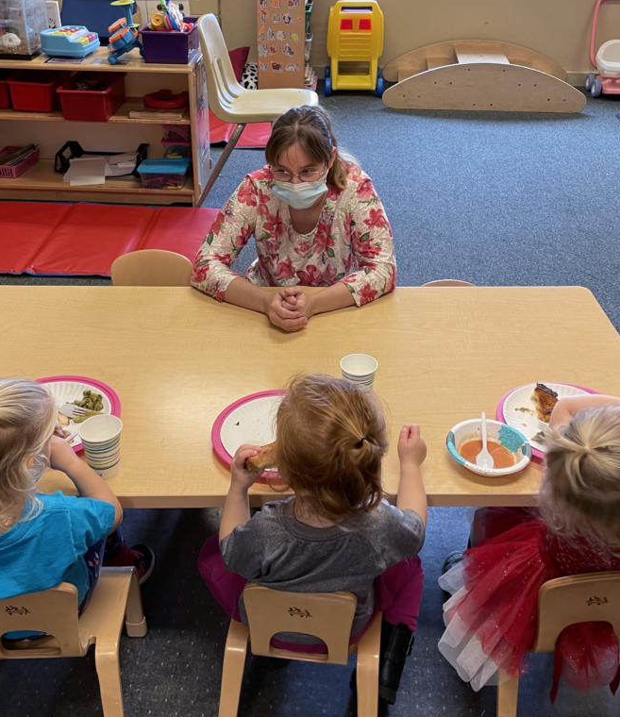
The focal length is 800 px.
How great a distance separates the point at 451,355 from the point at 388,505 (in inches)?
19.8

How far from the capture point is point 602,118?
5224 mm

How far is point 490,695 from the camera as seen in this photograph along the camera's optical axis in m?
1.68

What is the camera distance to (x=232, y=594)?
4.92 ft

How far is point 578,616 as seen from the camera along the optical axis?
139cm

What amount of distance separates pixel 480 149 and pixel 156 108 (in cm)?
200

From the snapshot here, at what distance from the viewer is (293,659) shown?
5.17 ft

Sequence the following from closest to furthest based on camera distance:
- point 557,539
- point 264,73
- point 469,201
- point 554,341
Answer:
point 557,539, point 554,341, point 469,201, point 264,73

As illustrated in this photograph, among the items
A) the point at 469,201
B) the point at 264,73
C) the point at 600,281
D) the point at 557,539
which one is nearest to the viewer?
the point at 557,539

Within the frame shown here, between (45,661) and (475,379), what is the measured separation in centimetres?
111

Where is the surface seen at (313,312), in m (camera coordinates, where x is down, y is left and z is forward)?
(-0.11, -0.01, 1.83)

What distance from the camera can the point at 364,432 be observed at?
1.19m

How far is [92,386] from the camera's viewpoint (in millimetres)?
1586

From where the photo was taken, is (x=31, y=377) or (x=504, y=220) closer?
(x=31, y=377)

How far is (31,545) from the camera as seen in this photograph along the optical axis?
51.0 inches

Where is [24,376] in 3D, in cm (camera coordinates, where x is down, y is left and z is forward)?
(4, 58, 163)

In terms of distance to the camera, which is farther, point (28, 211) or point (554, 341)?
point (28, 211)

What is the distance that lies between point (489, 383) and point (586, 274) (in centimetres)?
202

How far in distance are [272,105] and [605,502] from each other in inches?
126

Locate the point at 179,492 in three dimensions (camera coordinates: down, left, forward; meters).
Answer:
(0.23, 0.22, 1.36)

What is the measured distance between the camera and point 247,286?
6.14 ft

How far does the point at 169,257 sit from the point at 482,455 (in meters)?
1.06

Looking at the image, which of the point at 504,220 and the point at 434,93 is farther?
the point at 434,93
